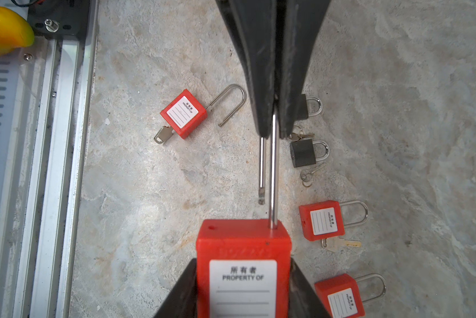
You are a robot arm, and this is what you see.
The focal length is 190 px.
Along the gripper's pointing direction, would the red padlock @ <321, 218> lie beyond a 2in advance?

yes

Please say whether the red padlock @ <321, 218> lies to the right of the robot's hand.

yes

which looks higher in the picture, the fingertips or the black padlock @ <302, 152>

In the picture, the black padlock @ <302, 152> appears higher than the fingertips.

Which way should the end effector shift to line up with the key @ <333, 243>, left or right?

Easy: right.

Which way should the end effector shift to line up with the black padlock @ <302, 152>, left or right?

I'm going with right.

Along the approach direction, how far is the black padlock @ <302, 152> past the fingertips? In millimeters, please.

I'd say 166mm.

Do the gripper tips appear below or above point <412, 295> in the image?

The gripper tips appear above point <412, 295> in the image.

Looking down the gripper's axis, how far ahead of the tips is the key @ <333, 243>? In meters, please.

0.116m ahead.

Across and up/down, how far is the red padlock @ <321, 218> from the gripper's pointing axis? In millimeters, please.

It's 106mm to the right and 80mm down.

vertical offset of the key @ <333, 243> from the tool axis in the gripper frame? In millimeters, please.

It's 118mm down.

